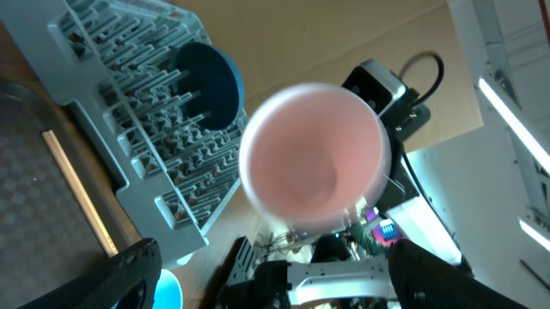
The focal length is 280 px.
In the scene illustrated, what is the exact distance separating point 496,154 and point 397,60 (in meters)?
3.823

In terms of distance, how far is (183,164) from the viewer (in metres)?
0.628

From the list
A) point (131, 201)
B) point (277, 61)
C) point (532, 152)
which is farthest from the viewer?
point (532, 152)

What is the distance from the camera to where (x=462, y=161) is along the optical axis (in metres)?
3.818

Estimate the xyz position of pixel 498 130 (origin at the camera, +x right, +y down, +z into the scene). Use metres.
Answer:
(2.903, -0.314, 3.630)

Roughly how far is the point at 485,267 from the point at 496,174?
1479mm

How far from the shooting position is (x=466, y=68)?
2.866ft

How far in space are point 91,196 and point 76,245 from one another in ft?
0.236

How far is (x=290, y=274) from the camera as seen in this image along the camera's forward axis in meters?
0.518

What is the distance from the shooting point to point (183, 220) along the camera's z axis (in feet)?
1.503

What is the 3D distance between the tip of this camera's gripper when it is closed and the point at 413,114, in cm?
26.5

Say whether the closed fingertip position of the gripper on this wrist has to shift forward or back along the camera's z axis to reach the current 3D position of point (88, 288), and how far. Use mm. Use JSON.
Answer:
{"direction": "back", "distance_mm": 34}

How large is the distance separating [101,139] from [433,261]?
0.464m

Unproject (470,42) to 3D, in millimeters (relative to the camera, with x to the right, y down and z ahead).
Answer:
(2438, -1417, 3481)

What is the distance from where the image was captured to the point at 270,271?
0.528 m

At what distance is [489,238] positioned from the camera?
13.219 ft

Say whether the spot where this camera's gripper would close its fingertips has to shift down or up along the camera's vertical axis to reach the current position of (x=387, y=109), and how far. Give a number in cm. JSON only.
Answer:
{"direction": "up", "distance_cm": 7.2}

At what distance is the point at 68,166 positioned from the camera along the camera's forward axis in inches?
15.15

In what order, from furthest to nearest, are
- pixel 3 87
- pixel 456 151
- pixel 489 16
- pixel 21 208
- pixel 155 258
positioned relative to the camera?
1. pixel 456 151
2. pixel 489 16
3. pixel 3 87
4. pixel 21 208
5. pixel 155 258

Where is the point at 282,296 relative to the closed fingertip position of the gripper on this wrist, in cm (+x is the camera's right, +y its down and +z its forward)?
(1.0, 22.5, 41.1)

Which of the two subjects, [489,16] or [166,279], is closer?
[166,279]

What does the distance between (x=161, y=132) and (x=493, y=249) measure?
5.113 m

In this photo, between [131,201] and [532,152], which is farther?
[532,152]

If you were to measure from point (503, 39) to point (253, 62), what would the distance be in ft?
11.675

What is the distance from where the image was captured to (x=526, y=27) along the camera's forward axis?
3.071 meters

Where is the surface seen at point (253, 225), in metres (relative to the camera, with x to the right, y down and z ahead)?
(-0.072, 0.218, 0.864)

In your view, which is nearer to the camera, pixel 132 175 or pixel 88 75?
pixel 88 75
